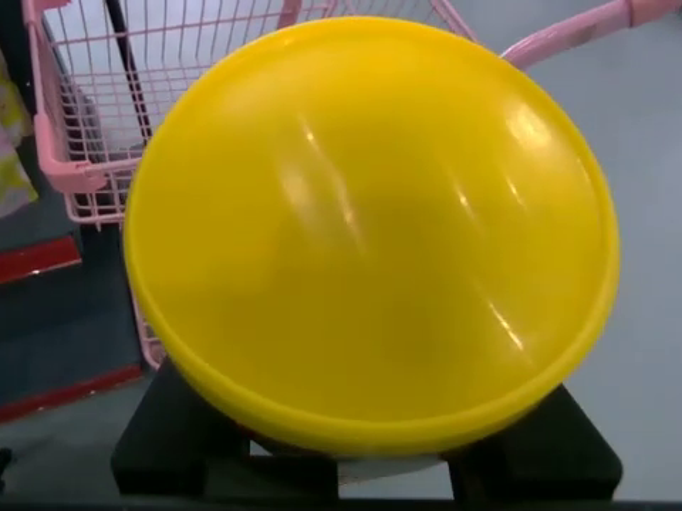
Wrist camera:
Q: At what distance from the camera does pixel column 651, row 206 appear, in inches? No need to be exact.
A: That's 65 in.
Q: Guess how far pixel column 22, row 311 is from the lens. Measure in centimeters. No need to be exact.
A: That's 89 cm.
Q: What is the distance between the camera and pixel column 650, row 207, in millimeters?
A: The camera is 1647 mm from pixel column 650, row 207.
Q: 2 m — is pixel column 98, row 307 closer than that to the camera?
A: Yes
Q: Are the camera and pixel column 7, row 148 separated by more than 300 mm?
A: Yes
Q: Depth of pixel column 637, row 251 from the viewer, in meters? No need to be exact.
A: It's about 1.52 m away.
